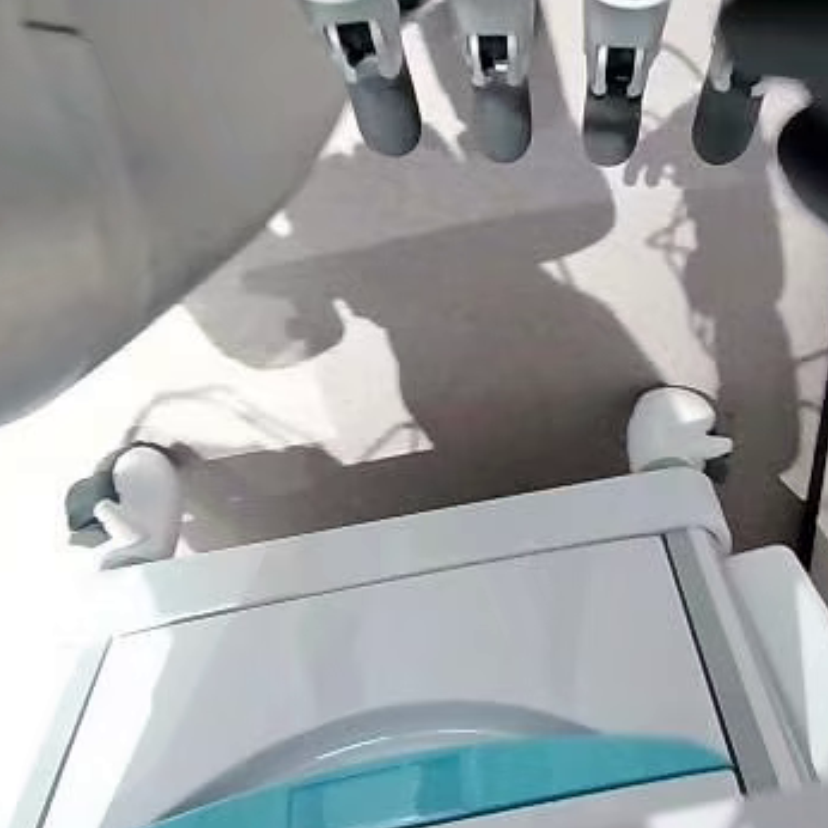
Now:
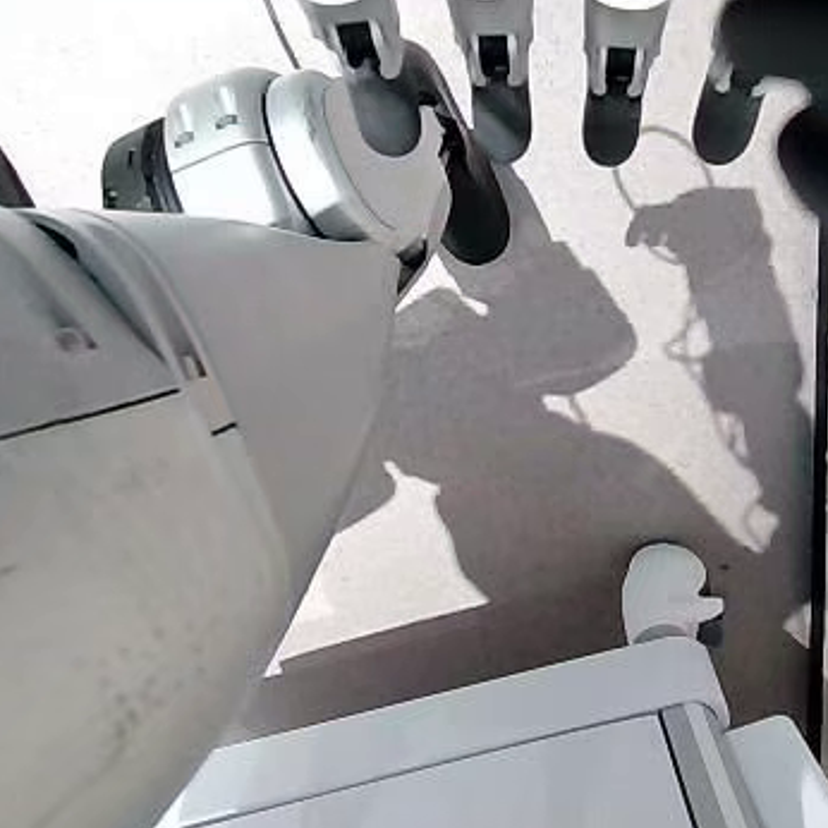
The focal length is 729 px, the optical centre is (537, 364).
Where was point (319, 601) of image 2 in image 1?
[322, 424]
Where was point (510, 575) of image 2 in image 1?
[517, 408]
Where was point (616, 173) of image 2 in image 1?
out of view
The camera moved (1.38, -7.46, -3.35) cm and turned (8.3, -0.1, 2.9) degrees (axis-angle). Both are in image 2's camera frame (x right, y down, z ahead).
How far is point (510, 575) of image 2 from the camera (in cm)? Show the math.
Match in image 1: (517, 408)
Lens distortion: small
Without the rotation = (517, 408) rotated by (-8.3, 0.1, -2.9) degrees = (523, 517)
Disparity in y = 517 - 575 = -58 px
Pixels from centre = 517 - 364 = 153 px
Depth = (focal length * move down - pixels from centre * move ahead) / disparity = (729 * (-7.46) - 153 * (-3.35)) / (-58) = (-5438.34 - (-512.55)) / (-58) = -4925.79 / (-58) = 84.9 cm
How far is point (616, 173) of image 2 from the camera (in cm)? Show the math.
Match in image 1: out of view, so can't triangulate
Depth ≈ 72.2 cm
